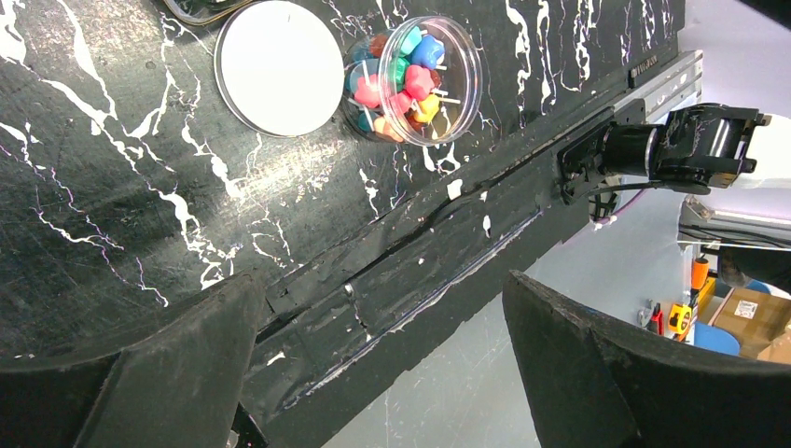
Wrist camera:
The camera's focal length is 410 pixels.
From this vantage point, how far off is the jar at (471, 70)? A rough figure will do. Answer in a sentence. The jar at (471, 70) sits about 286 millimeters away.
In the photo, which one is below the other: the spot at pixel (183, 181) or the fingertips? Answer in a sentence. In the photo, the fingertips are below the spot at pixel (183, 181).
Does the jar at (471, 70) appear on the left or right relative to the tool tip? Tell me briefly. My answer: right.
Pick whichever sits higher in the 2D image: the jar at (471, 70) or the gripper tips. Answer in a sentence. In the 2D image, the jar at (471, 70) appears higher than the gripper tips.
